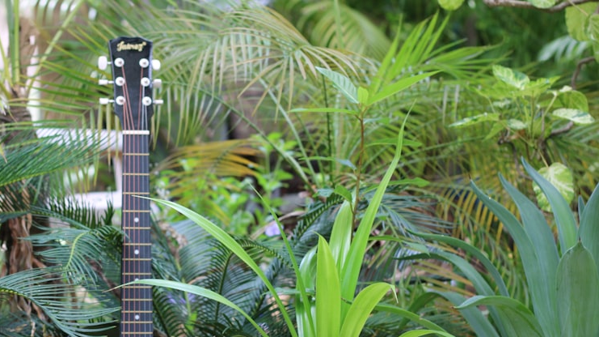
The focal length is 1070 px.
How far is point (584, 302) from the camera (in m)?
1.66
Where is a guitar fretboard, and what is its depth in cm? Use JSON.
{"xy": [137, 258], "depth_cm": 189.1}
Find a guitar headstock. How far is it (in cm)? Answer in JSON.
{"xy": [132, 80], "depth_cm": 193.2}
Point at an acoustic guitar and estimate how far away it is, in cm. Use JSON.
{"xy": [135, 215], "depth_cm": 190.1}
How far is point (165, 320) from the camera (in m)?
2.03
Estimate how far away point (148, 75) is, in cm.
193.6
